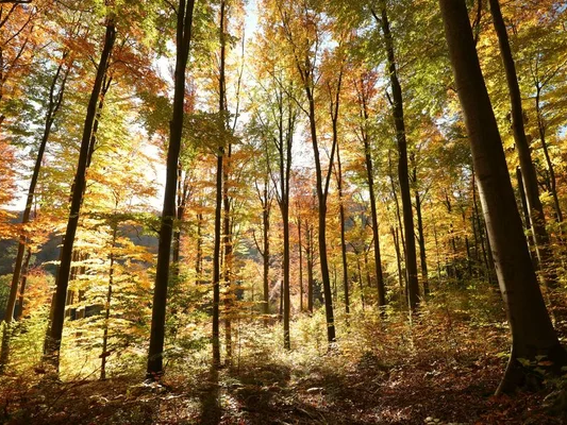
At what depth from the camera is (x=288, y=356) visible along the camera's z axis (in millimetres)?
10589

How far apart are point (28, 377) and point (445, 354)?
8.22 meters

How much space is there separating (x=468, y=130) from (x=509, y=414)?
3.68 meters

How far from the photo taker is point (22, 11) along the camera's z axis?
10814 millimetres

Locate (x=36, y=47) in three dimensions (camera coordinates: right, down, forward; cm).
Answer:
(-1020, -683, 1239)

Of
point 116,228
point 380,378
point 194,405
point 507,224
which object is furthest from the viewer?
point 116,228

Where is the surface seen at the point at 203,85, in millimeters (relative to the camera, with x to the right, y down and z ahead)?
(-3577, -5698, 13535)

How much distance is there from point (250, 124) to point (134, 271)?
340 inches

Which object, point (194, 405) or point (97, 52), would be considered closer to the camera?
point (194, 405)

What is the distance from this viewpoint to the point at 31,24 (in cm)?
1115

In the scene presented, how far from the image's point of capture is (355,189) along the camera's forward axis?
19.3 m

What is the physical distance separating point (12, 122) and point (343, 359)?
1628 centimetres

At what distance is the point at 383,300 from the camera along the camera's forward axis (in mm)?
14929

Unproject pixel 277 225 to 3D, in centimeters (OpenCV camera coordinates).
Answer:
(-56, 116, 2650)

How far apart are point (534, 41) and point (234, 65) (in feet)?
35.8

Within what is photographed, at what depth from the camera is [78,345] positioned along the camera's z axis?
9.53 m

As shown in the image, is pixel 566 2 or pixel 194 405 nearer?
pixel 194 405

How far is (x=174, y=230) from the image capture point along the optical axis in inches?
285

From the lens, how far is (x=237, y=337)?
1075cm

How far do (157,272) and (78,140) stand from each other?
1085 centimetres

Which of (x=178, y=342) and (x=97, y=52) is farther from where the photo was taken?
(x=97, y=52)

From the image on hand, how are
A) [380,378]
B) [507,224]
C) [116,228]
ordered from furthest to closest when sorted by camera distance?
[116,228] > [380,378] > [507,224]

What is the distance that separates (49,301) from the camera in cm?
2111
